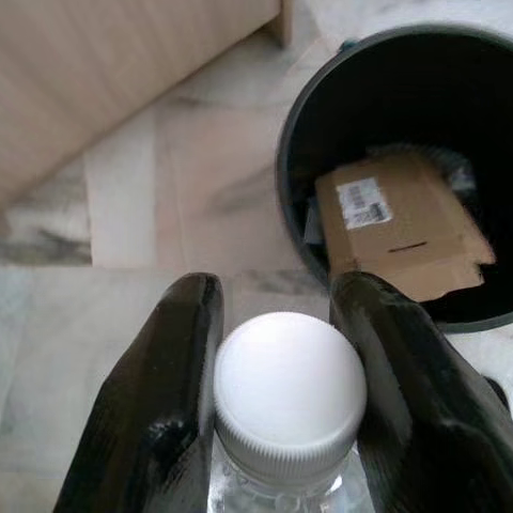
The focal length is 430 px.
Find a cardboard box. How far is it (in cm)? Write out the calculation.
Pixel: (401, 219)
Edge pixels: (326, 243), (470, 216)
Apparent size = sqrt((470 - 326)^2 + (243 - 216)^2) = 147 px
Real size ≈ 15.8 cm
Depth = focal length * real size / apparent size = 430 * 15.8 / 147 = 46.2 cm
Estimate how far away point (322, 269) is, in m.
0.40
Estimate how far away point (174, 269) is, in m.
0.71
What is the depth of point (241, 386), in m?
0.07
